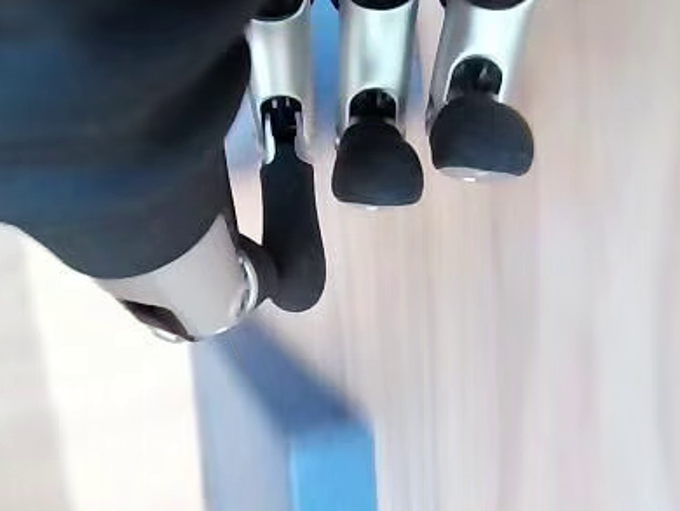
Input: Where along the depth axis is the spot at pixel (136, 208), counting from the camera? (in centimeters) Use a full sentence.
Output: Looking through the camera, the spot at pixel (136, 208) is about 6.4 centimeters away.
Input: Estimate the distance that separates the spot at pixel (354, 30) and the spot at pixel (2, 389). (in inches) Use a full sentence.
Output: As the crow flies, the spot at pixel (354, 30) to the spot at pixel (2, 389) is 17.0 inches.
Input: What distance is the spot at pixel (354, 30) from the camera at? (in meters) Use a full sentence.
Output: The range from the camera to the spot at pixel (354, 30) is 0.129 meters.
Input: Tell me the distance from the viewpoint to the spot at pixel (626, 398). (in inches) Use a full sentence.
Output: From the lens, the spot at pixel (626, 398) is about 6.4 inches away.
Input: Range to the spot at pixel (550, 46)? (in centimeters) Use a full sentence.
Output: The camera is separated from the spot at pixel (550, 46) by 16.1 centimeters.
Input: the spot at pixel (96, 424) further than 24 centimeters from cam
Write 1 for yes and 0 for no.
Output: 1
